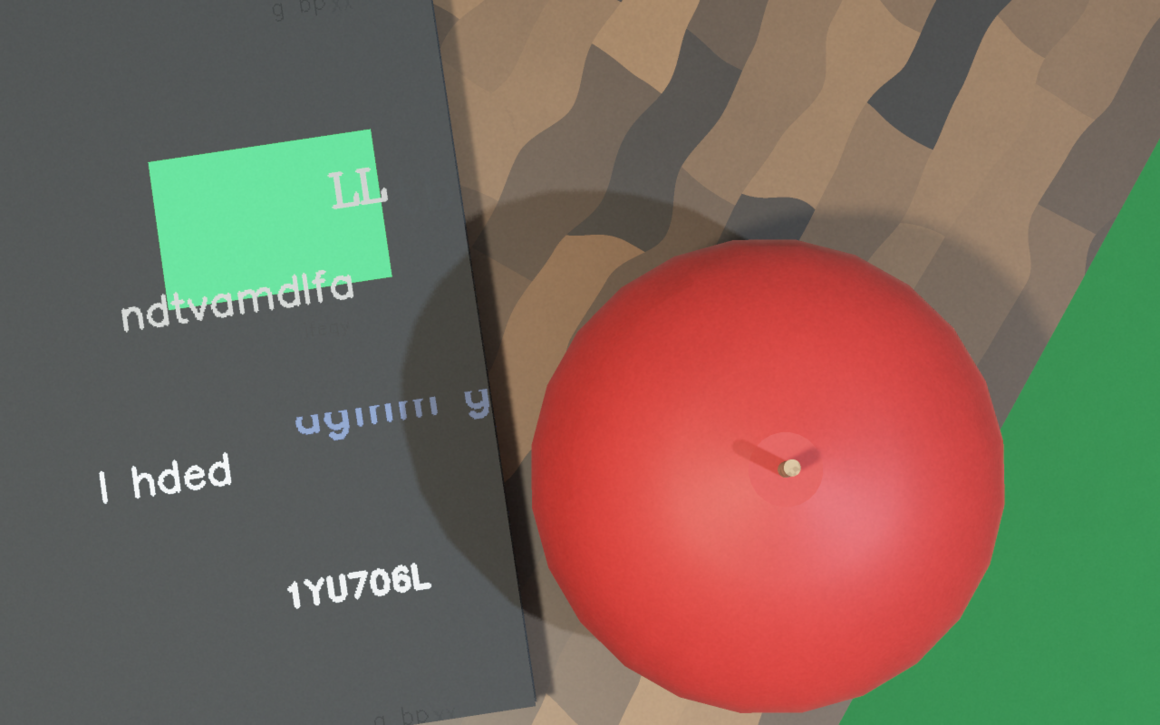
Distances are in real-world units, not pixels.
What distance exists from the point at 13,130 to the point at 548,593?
0.129 meters

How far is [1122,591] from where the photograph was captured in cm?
129.3

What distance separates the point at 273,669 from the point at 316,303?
0.066m

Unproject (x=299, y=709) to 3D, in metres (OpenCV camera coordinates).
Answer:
(-0.050, 0.062, 0.396)

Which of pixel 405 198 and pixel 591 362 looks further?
pixel 405 198

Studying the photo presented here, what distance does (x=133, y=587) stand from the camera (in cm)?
39.7

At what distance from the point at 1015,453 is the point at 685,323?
0.983 meters

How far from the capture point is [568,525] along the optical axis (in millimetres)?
353

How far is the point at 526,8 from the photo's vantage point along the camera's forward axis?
1.366 ft

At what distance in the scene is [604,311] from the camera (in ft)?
1.202

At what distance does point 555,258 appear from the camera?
413mm

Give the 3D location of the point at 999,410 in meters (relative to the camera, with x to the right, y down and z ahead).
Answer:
(0.078, 0.009, 0.411)

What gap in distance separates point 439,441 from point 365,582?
2.8 cm

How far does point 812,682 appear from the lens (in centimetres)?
35.1

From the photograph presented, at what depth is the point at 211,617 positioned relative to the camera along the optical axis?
1.303 feet

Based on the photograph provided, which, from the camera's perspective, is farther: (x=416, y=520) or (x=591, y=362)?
(x=416, y=520)

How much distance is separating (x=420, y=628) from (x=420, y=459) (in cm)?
3.0

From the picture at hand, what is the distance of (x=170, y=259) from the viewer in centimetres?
40.2

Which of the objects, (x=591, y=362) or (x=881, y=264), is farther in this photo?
(x=881, y=264)

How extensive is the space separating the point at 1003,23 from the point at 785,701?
0.141 metres

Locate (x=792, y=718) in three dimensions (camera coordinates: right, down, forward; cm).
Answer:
(3.9, 6.5, 40.7)
